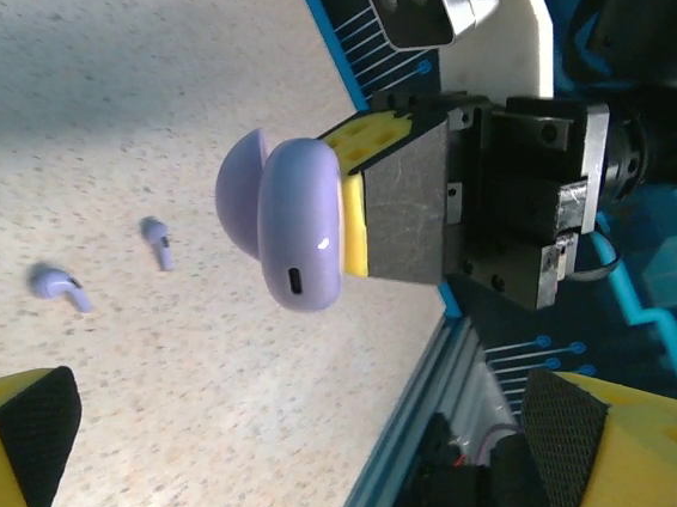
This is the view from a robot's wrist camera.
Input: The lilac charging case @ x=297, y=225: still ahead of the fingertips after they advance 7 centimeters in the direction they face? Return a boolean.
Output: false
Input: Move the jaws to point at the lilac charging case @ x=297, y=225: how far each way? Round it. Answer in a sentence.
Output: Slide 0 centimeters to the left and 2 centimeters up.
